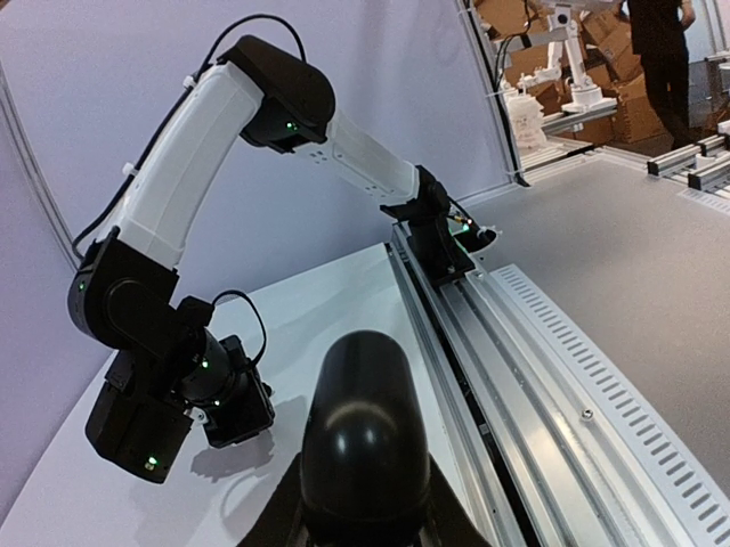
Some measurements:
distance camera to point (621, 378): 28.0cm
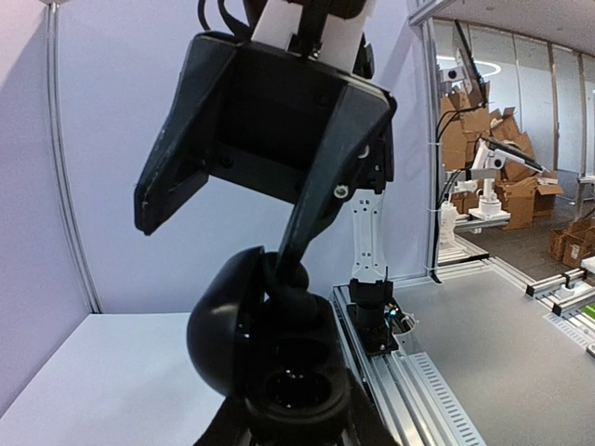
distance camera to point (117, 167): 74.6cm
